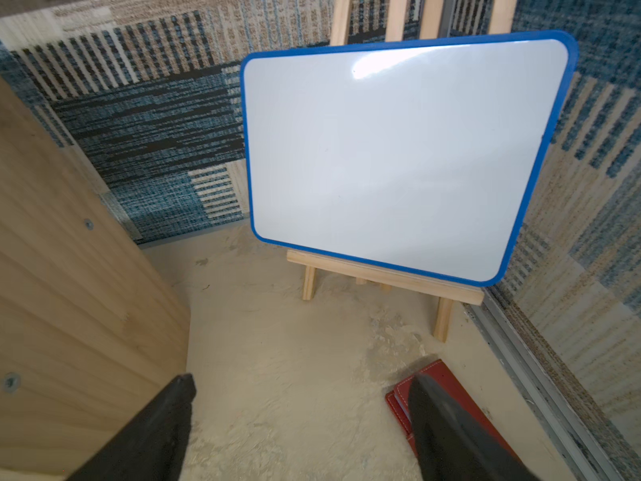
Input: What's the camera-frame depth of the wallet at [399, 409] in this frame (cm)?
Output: 29.7 cm.
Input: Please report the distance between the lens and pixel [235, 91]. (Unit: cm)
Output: 42.0 cm.
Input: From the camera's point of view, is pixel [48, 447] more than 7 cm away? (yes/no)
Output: Yes.
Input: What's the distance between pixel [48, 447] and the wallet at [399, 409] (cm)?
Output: 29.2 cm.
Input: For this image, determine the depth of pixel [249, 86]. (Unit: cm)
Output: 30.2 cm.
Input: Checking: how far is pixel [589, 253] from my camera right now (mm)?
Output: 284 mm.
